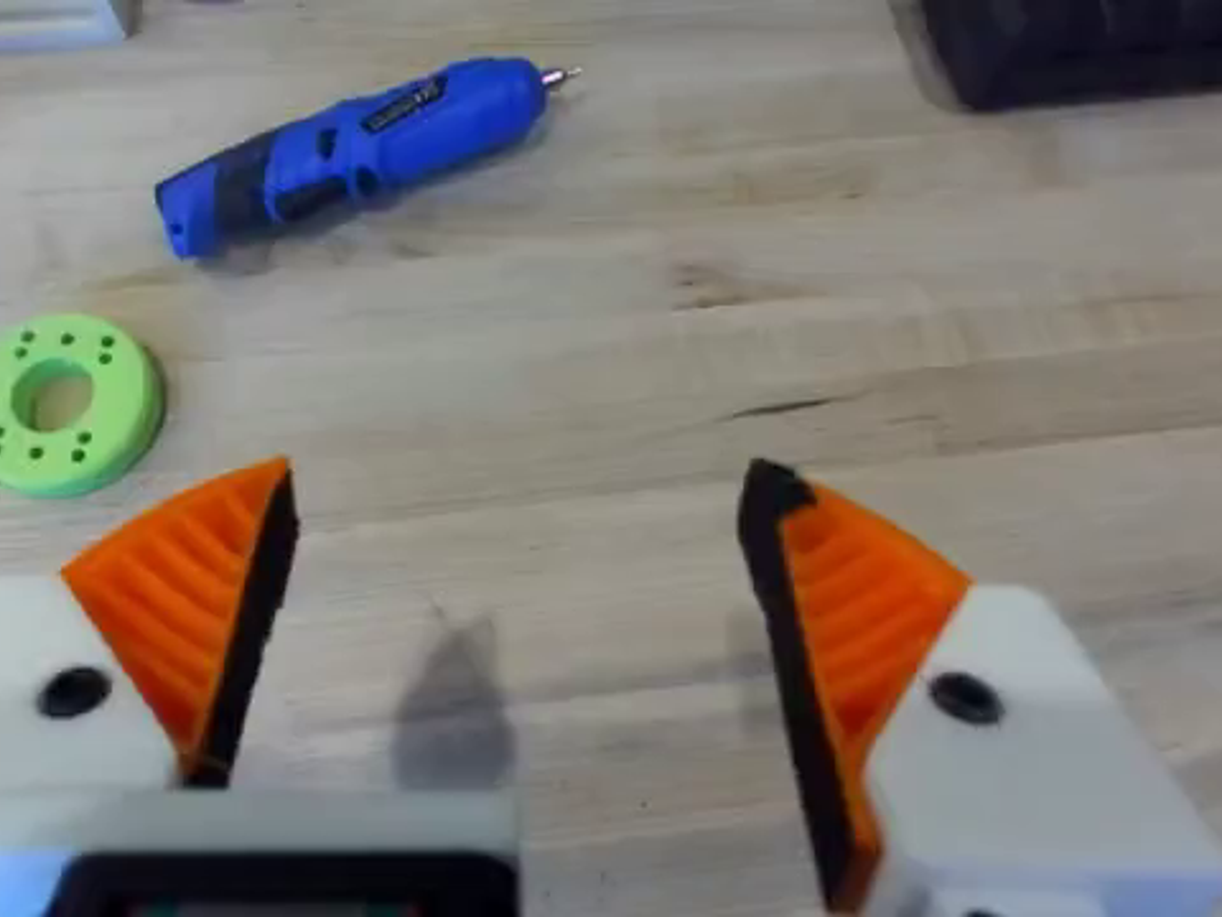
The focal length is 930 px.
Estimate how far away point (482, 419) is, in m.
0.44
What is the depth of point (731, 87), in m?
0.52
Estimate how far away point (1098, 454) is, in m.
0.44
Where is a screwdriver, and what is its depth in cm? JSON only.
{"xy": [350, 156], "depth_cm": 45.3}
